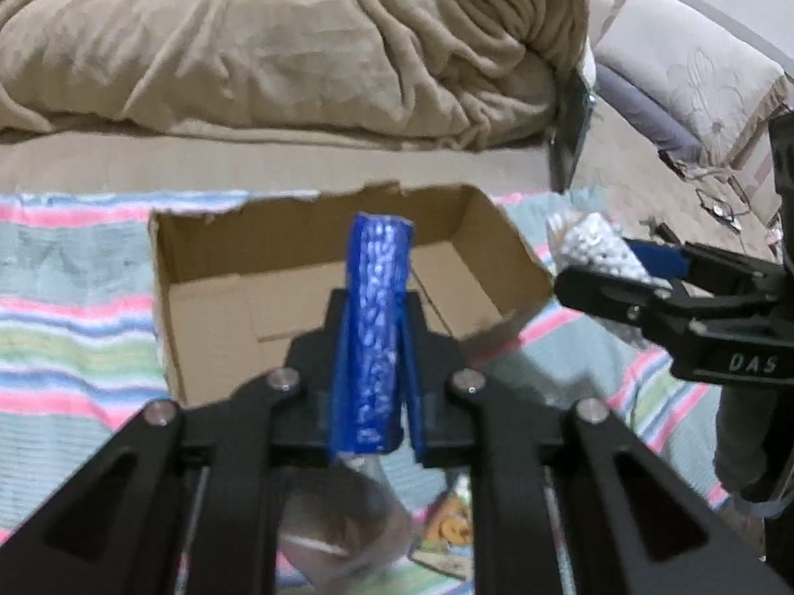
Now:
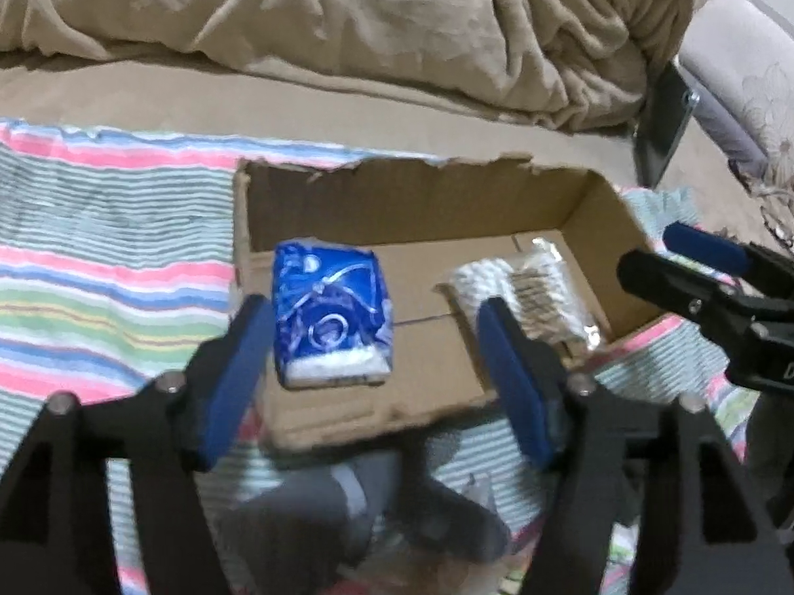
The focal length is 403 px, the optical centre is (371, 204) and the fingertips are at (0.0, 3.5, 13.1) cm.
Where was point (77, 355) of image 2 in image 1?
[47, 378]
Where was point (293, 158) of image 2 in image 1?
[198, 206]
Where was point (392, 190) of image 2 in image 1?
[275, 224]
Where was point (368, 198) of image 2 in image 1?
[257, 233]
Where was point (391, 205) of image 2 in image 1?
[278, 237]
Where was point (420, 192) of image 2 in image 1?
[299, 224]
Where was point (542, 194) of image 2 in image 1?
[420, 212]
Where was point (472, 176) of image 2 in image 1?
[342, 205]
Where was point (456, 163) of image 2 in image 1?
[326, 196]
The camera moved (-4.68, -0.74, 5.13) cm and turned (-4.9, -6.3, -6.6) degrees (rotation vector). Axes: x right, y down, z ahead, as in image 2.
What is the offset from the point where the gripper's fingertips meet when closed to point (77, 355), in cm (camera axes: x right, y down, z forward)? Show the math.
Same point in image 1: (47, 378)
Lens distortion: too large to triangulate
Depth ≈ 14.8 cm
Right of the camera ≈ -14.4 cm
Down from the camera ≈ 7.5 cm
Offset = (right, down, depth) - fingertips = (-14.4, 7.5, 14.8) - (0.0, 3.5, 13.1) = (-14.4, 4.0, 1.7) cm
Between the fingers? no
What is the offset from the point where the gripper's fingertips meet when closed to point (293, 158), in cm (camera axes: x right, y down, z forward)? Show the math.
Same point in image 1: (198, 206)
Lens distortion: too large to triangulate
Depth ≈ 26.8 cm
Right of the camera = (x - centre x) * depth / focal length = (293 - 371) * 26.8 / 403 = -5.2 cm
Down from the camera = (y - centre y) * depth / focal length = (158 - 204) * 26.8 / 403 = -3.1 cm
Offset = (right, down, depth) - fingertips = (-5.2, -3.1, 26.8) - (0.0, 3.5, 13.1) = (-5.2, -6.6, 13.7) cm
Between the fingers? no
